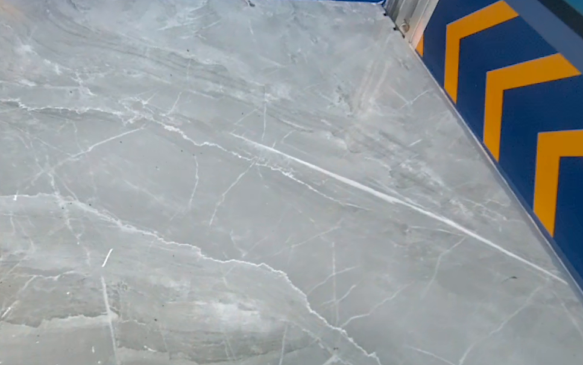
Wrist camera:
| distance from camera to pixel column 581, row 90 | 36 cm |
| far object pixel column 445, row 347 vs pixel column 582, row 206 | pixel column 582, row 206 |
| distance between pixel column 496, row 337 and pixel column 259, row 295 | 13 cm |
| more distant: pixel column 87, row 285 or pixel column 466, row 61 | pixel column 466, row 61 |
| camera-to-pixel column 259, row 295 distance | 22 cm |
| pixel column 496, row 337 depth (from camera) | 24 cm |
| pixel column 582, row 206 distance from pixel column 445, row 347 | 20 cm |
